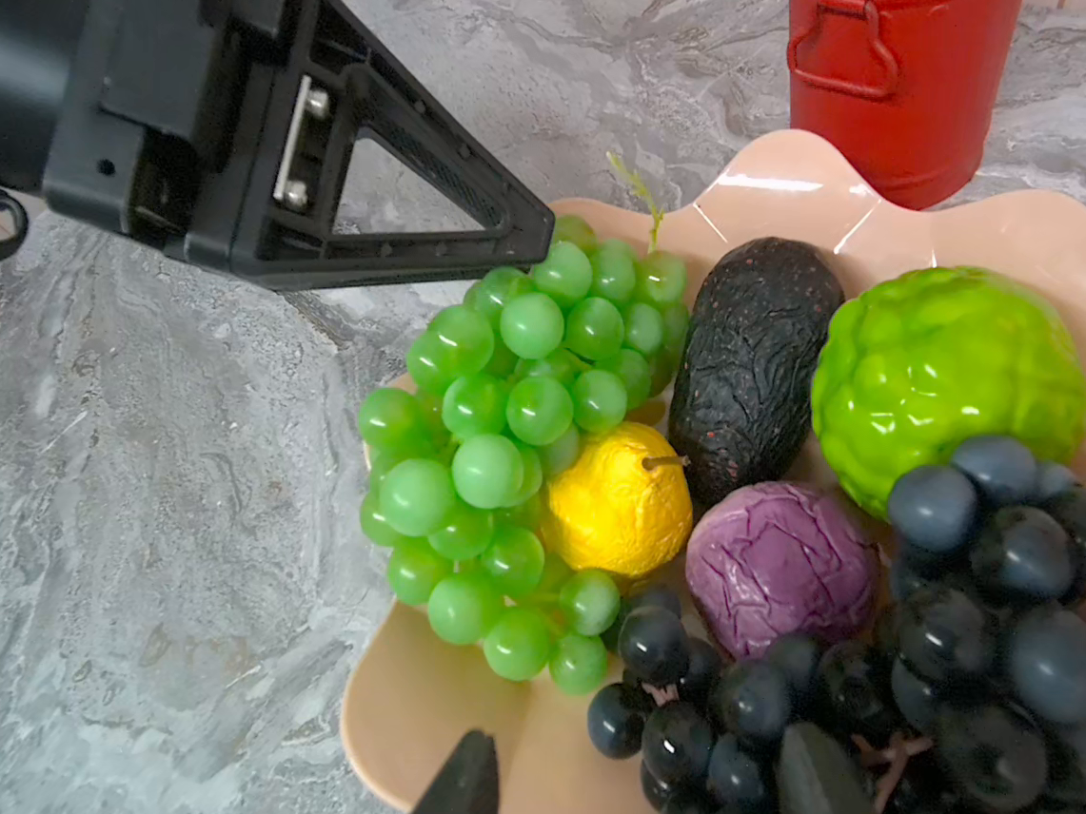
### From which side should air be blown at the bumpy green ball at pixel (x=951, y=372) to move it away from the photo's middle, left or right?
Left

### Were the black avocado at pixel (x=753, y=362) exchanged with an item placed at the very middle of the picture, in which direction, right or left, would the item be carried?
Right

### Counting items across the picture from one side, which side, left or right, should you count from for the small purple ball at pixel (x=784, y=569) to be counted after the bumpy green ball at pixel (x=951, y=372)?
Right

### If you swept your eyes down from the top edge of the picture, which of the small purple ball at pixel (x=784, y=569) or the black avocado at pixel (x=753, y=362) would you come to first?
The black avocado

